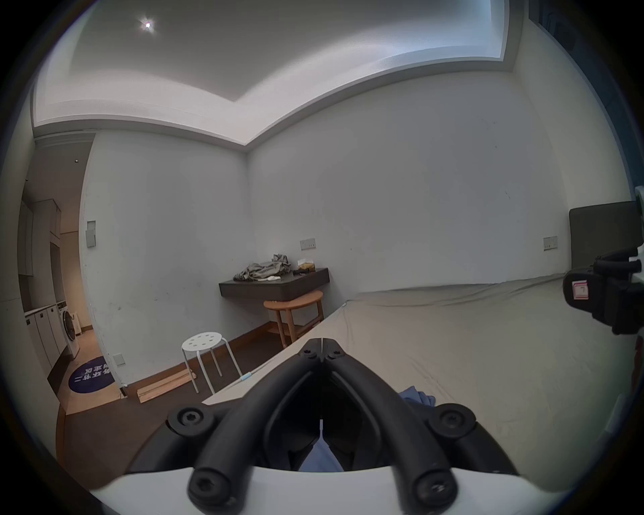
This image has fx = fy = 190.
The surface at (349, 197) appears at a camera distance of 1.58 meters.
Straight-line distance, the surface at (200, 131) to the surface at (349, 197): 1.76 meters.
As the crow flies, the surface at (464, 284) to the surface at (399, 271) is 0.54 meters.
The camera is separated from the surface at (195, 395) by 0.96 meters.
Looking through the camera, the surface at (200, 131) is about 1.47 meters away.
